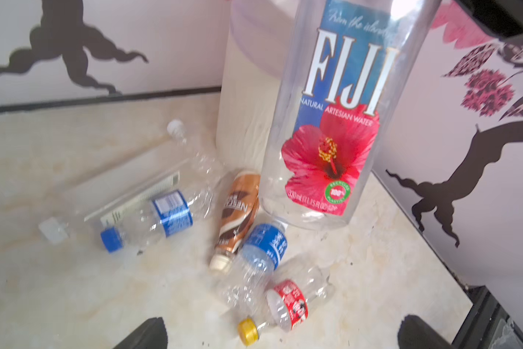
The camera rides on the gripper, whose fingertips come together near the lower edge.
**How far is the blue-capped bottle at 160,217 displaced sideways from the gripper fingers?**
Left: 167 mm.

**How far ahead, along the approach direction, is the blue-capped bottle at 160,217 from the gripper fingers?**
Approximately 236 mm.

